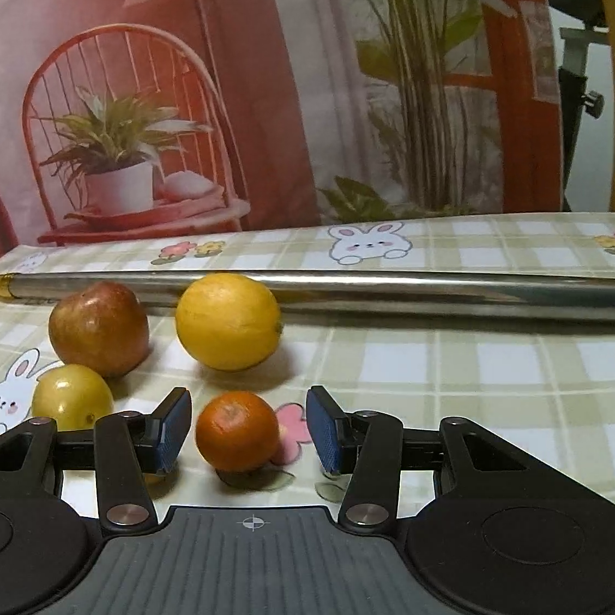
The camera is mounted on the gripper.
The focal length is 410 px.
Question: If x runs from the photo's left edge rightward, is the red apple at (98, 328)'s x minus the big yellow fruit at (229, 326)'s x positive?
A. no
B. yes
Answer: A.

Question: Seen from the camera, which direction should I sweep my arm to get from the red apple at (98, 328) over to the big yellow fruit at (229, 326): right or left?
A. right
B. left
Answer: A.

